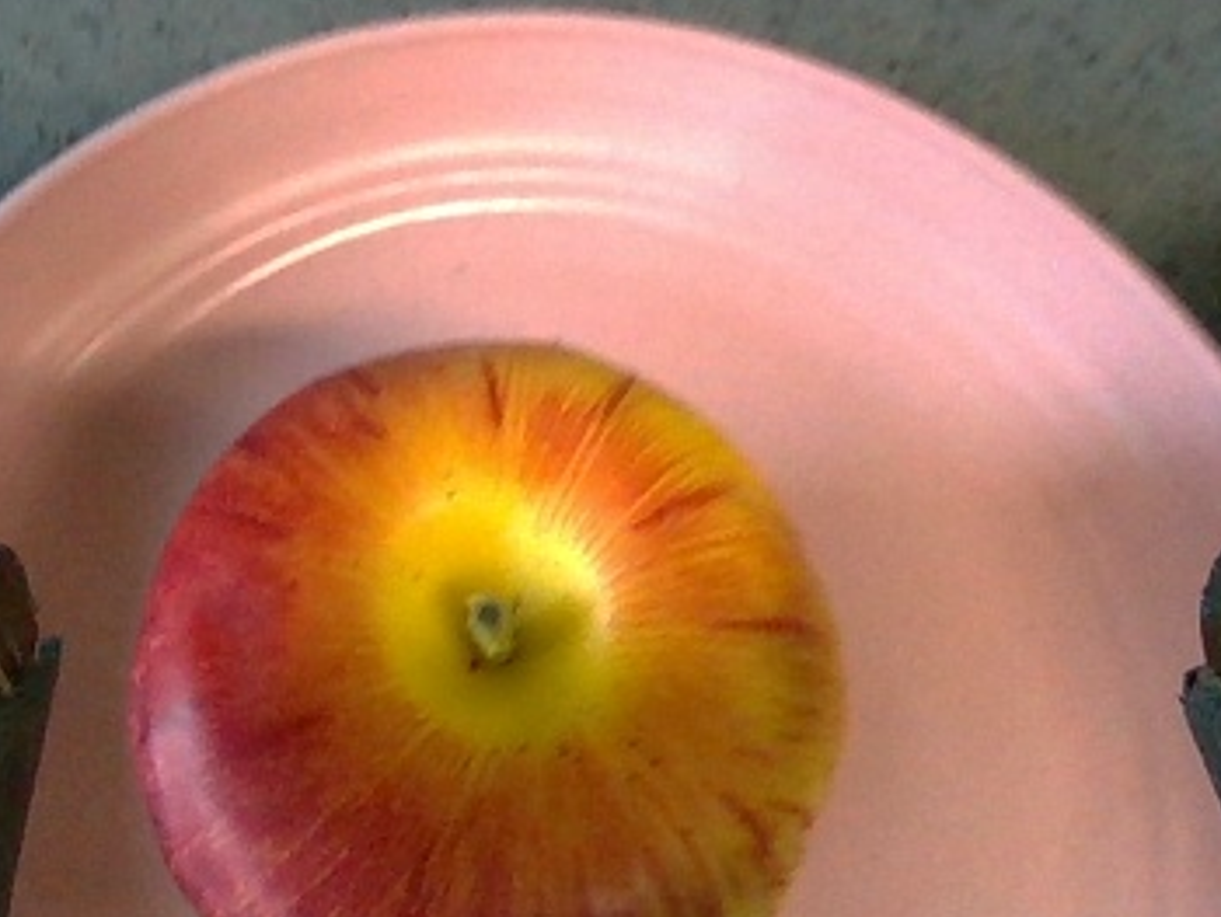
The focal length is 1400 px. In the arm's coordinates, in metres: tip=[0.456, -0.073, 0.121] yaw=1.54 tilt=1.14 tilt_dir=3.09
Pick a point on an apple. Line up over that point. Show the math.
Apple: pixel (490, 702)
Spot straight below the gripper: (552, 675)
Error right in the image ~ -0.005 m
Error up in the image ~ -0.002 m
Image right, in the arm's axes = (cos(yaw), sin(yaw)) = (cos(1.54), sin(1.54)) = (0.031, 1.000)
Image up, in the arm's axes = (-sin(yaw), cos(yaw)) = (-1.000, 0.031)
Move = error right * image right + error up * image up = -0.005 * (0.031, 1.000) + (-0.002) * (-1.000, 0.031) = (0.002, -0.005) m
Goal = tip + move = (0.456, -0.073) + (0.002, -0.005) = (0.458, -0.078) m
Length of the move = sqrt(0.002**2 + (-0.005)**2) = 0.005 m
Lined up before moving (within 0.02 m)? 0.005 < 0.02, so yes
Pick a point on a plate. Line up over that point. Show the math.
Plate: pixel (926, 468)
Spot straight below the gripper: (552, 675)
Error right in the image ~ 0.062 m
Error up in the image ~ 0.052 m
Image right, in the arm's axes = (cos(yaw), sin(yaw)) = (cos(1.54), sin(1.54)) = (0.031, 1.000)
Image up, in the arm's axes = (-sin(yaw), cos(yaw)) = (-1.000, 0.031)
Move = error right * image right + error up * image up = 0.062 * (0.031, 1.000) + 0.052 * (-1.000, 0.031) = (-0.050, 0.064) m
Goal = tip + move = (0.456, -0.073) + (-0.050, 0.064) = (0.406, -0.009) m
Length of the move = sqrt((-0.050)**2 + 0.064**2) = 0.081 m
Lined up before moving (within 0.02 m)? 0.081 >= 0.02, so no
